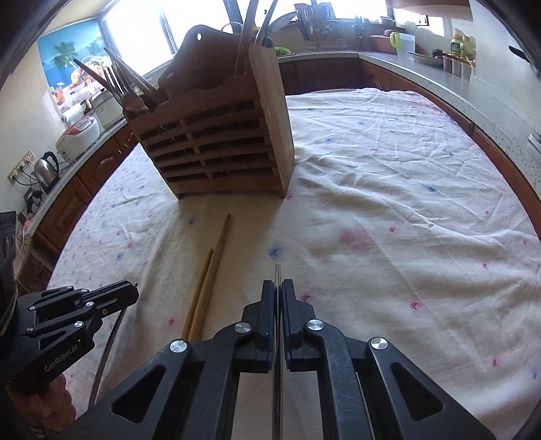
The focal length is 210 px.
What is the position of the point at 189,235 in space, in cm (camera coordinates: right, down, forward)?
(-8.0, 0.3, 18.5)

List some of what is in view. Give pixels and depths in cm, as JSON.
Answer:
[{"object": "metal chopstick", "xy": [277, 271], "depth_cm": 14.1}, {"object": "wooden utensil holder", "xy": [216, 146], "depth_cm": 16.1}]

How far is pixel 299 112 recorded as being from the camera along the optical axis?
1.005ft

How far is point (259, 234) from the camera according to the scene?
0.167 m

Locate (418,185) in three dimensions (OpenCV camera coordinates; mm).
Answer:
(138, -44, 161)

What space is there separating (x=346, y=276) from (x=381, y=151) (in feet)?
0.526

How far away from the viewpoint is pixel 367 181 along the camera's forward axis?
17.7 centimetres

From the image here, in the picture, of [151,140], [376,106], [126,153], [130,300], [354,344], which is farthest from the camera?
[126,153]

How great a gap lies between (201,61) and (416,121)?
312 mm

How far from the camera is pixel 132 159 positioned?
403 mm

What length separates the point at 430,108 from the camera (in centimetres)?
26.7

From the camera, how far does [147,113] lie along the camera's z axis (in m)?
0.139

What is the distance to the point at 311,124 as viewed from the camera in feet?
0.888

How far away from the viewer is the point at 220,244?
16.7cm

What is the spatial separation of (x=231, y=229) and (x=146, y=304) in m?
0.102

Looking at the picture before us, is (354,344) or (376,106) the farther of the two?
(376,106)

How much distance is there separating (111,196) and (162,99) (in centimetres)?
25.2

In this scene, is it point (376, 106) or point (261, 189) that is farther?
point (376, 106)
